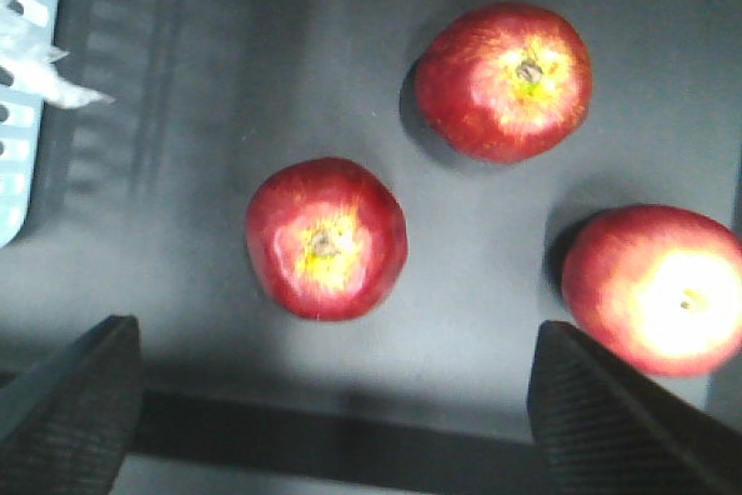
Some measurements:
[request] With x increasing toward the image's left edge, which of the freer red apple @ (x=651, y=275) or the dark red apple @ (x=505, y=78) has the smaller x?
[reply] The freer red apple.
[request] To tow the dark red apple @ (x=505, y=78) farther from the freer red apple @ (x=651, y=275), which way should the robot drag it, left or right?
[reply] Left.
